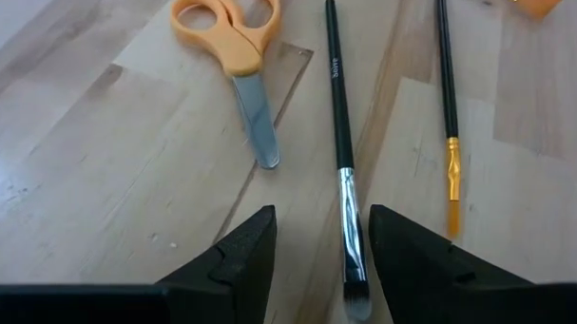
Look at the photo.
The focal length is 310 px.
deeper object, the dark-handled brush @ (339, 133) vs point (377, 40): point (377, 40)
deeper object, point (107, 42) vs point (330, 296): point (107, 42)
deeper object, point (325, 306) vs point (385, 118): point (385, 118)
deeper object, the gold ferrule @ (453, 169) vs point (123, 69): point (123, 69)
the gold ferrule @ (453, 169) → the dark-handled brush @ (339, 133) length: 2 inches
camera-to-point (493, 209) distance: 4 inches
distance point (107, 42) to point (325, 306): 6 inches
